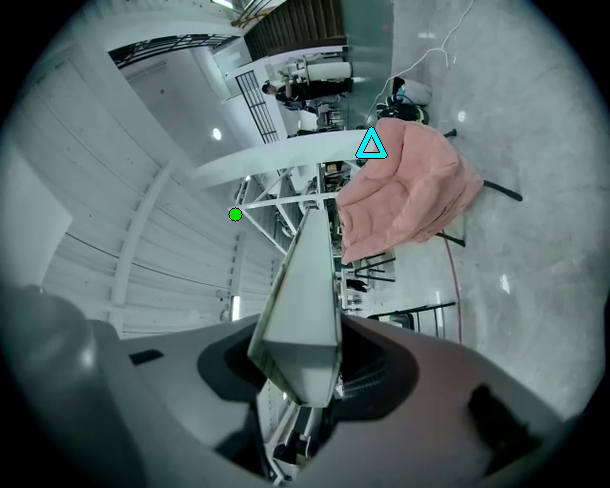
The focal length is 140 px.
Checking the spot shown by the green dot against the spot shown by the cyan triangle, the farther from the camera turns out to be the spot shown by the green dot.
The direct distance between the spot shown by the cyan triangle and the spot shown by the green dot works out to 2.5 metres.
